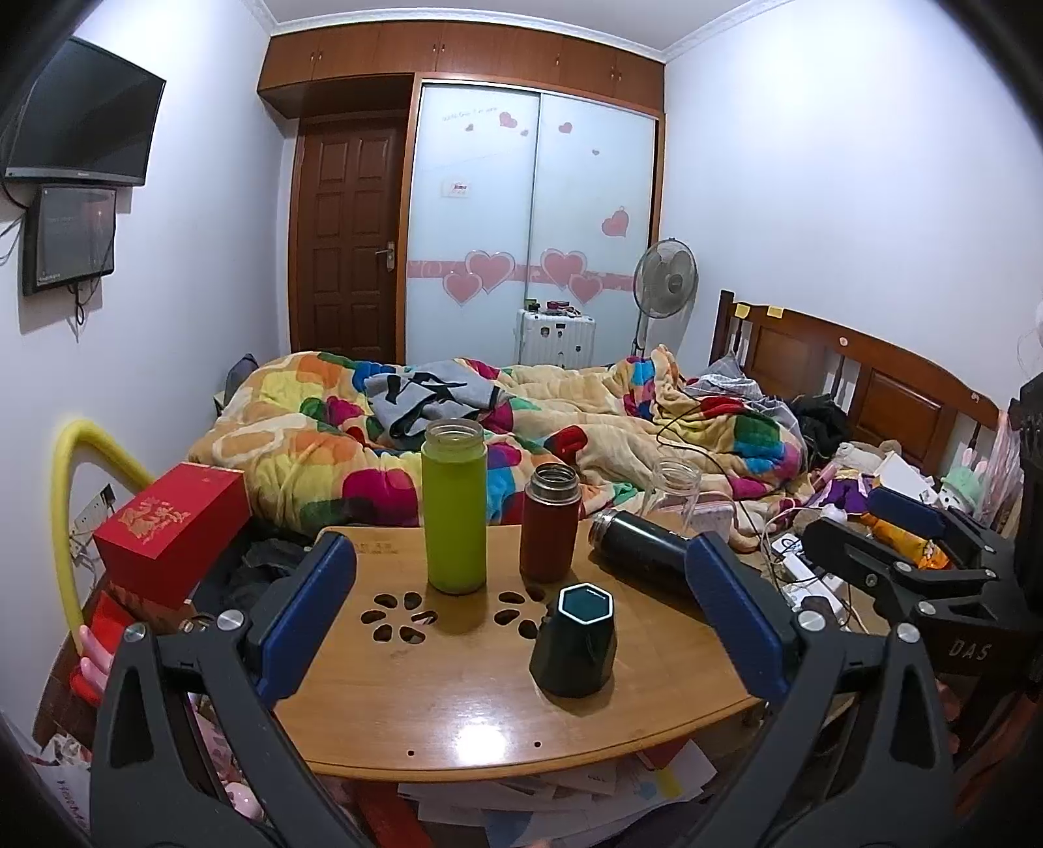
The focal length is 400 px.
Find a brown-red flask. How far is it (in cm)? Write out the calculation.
Location: (549, 524)
Edge pixels: (522, 521), (577, 525)
Size in the image = sqrt((577 - 522)^2 + (525 - 521)^2) = 55 px
Actual size ≈ 5.8 cm
Distance from the camera = focal length * actual size / size in the image = 400 * 5.8 / 55 = 42.2 cm
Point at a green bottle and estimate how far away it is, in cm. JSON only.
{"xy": [454, 514], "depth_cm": 36.3}
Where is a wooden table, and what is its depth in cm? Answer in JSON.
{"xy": [455, 711], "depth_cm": 26.4}
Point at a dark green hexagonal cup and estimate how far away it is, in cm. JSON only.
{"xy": [574, 640], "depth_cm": 26.9}
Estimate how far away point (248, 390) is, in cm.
92.2
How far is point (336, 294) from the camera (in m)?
2.571
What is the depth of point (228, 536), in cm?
50.6
